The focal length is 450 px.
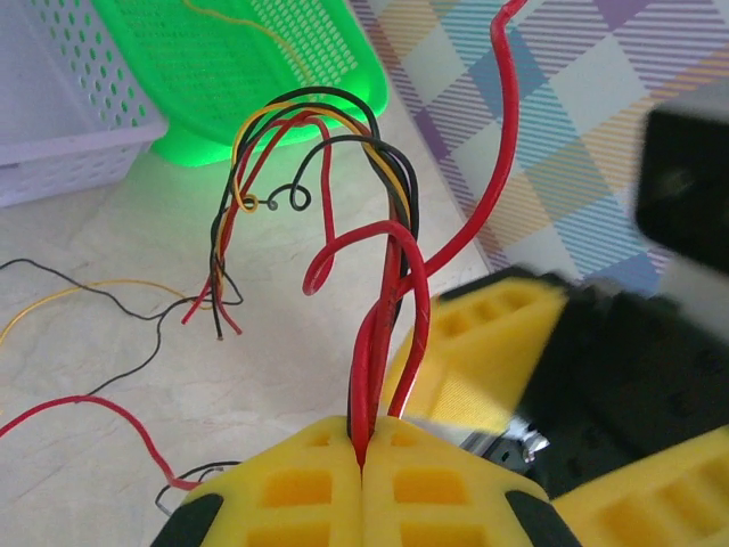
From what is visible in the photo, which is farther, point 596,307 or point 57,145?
point 57,145

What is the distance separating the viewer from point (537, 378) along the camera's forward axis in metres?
0.149

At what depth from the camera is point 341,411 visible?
0.391 meters

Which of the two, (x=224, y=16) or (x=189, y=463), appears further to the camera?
(x=224, y=16)

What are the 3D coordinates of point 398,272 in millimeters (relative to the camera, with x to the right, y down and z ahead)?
(8, 0, 93)

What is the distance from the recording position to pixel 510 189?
0.673 metres

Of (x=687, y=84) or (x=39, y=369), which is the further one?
(x=687, y=84)

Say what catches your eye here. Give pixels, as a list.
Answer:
- cables (362, 388)

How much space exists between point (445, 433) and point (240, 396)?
22.4 cm

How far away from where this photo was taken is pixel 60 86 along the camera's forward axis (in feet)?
1.117

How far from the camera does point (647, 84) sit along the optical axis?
53.2 cm

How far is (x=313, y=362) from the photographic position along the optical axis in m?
0.393

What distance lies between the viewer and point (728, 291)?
0.118m

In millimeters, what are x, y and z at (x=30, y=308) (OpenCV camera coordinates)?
(-205, 21, 277)

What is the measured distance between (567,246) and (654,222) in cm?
55.9

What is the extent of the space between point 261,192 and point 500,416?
1.103 ft

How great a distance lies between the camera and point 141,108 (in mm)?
302

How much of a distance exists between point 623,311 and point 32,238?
1.108ft
